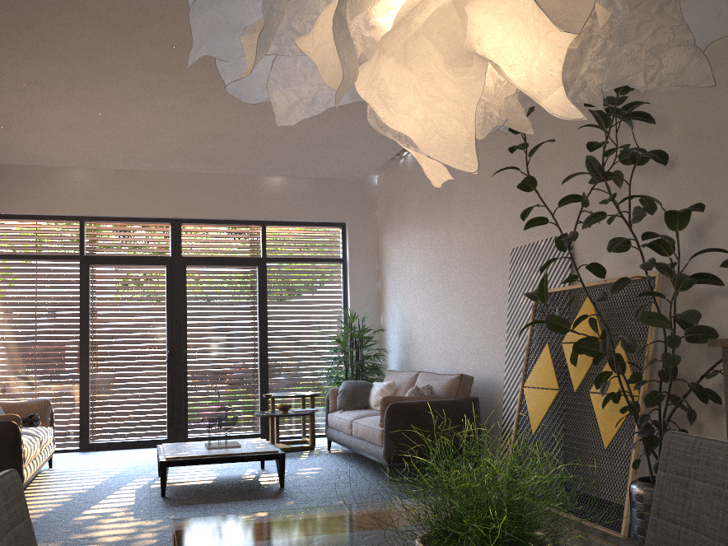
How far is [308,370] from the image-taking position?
9.79 metres

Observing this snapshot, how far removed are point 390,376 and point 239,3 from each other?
283 inches

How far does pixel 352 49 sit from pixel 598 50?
57 cm

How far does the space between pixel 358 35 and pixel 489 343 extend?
5.69 metres

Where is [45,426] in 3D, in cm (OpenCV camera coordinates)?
(-326, 157, 737)

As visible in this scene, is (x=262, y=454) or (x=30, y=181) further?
(x=30, y=181)

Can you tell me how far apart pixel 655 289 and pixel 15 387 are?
744 centimetres

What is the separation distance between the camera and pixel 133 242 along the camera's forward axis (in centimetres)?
931

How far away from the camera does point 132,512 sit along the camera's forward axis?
5308mm

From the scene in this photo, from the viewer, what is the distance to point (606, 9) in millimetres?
1384

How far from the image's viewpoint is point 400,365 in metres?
9.22

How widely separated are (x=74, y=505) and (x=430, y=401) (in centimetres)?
308

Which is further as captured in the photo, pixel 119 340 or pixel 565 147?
pixel 119 340

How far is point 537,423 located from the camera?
216 inches

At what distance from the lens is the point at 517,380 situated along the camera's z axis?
6.12 m

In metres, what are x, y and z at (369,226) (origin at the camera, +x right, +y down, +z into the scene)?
(0.07, -0.63, 10.08)

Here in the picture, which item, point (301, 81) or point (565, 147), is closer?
point (301, 81)

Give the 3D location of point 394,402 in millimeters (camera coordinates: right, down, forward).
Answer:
(271, 1169, 6555)

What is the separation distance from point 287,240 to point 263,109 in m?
3.24

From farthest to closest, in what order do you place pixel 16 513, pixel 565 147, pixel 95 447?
pixel 95 447 → pixel 565 147 → pixel 16 513

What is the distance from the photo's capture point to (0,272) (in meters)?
8.81

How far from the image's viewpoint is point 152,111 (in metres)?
6.82

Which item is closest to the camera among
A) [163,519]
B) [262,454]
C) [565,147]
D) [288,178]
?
[163,519]
